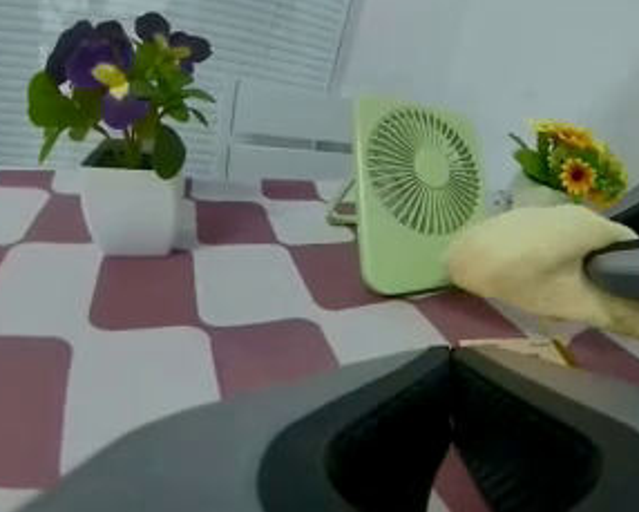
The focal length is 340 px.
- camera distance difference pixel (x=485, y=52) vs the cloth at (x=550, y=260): 42.0 cm
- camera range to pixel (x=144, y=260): 24.7 cm
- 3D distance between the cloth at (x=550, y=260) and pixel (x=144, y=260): 26.2 cm
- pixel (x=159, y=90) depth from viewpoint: 19.4 cm
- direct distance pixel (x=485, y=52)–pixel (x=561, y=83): 22.3 cm
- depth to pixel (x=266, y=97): 64.6 cm
